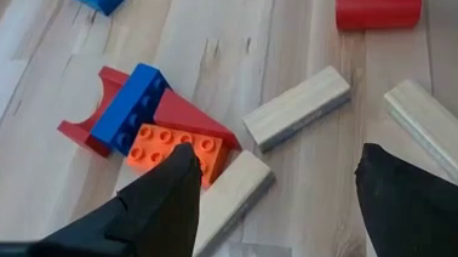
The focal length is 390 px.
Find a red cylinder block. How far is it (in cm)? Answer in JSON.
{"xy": [378, 6], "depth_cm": 29.0}
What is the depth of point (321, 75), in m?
0.280
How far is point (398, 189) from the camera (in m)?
0.082
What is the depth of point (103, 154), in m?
0.299
